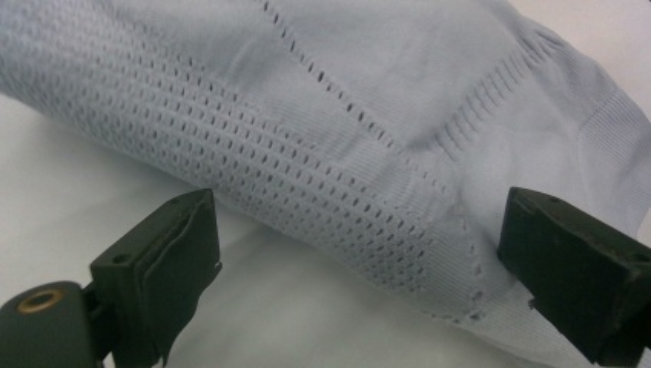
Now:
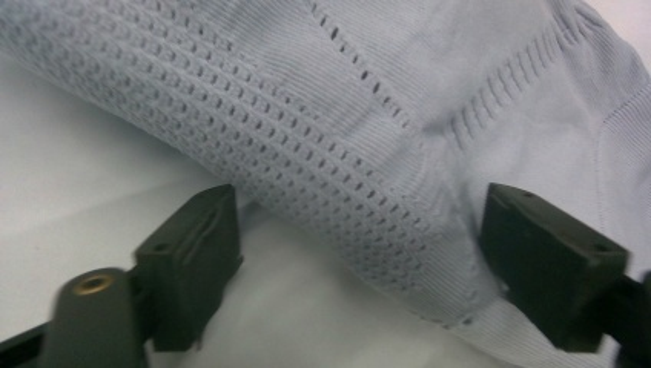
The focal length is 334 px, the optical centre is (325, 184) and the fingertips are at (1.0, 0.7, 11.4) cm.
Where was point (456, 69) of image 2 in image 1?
[432, 92]
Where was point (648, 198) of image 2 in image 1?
[628, 197]
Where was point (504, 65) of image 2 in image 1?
[478, 85]
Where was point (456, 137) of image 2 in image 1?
[445, 150]
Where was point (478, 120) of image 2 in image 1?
[463, 134]
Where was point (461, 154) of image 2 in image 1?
[454, 165]
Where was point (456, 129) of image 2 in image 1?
[443, 144]
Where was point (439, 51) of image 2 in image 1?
[414, 79]
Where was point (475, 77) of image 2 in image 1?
[452, 97]
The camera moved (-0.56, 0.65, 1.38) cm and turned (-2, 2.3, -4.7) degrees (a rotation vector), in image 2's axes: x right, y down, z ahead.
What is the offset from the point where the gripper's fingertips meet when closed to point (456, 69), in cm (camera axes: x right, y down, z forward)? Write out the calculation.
Match in image 1: (432, 92)
Lens distortion: small
Corrected for the turn = (432, 92) rotated by (2, -2.3, 4.7) degrees = (426, 89)
Disparity in x = 426 - 456 = -30 px
Pixels from centre = 426 - 325 = 101 px
Depth = (focal length * move right - pixels from centre * move ahead) / disparity = (334 * (-0.56) - 101 * 1.38) / (-30) = (-187.04 - 139.38) / (-30) = -326.42 / (-30) = 10.9 cm
Right of the camera = (x - centre x) * depth / focal length = (456 - 325) * 10.9 / 334 = 4.3 cm
Down from the camera = (y - centre y) * depth / focal length = (69 - 184) * 10.9 / 334 = -3.8 cm
From the fingertips = (right, down, depth) - fingertips = (4.3, -3.8, 10.9) - (1.0, 0.7, 11.4) = (3.3, -4.5, -0.5) cm
Would closing now pinch that exact spot? no
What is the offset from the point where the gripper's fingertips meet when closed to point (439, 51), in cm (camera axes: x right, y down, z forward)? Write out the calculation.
Match in image 1: (414, 79)
Lens distortion: small
Corrected for the turn = (414, 79) rotated by (2, -2.3, 4.7) degrees = (409, 74)
Disparity in x = 409 - 439 = -30 px
Pixels from centre = 409 - 325 = 84 px
Depth = (focal length * move right - pixels from centre * move ahead) / disparity = (334 * (-0.56) - 84 * 1.38) / (-30) = (-187.04 - 115.92) / (-30) = -302.96 / (-30) = 10.1 cm
Right of the camera = (x - centre x) * depth / focal length = (439 - 325) * 10.1 / 334 = 3.4 cm
Down from the camera = (y - centre y) * depth / focal length = (51 - 184) * 10.1 / 334 = -4.0 cm
From the fingertips = (right, down, depth) - fingertips = (3.4, -4.0, 10.1) - (1.0, 0.7, 11.4) = (2.4, -4.7, -1.3) cm
Would closing now pinch that exact spot? no
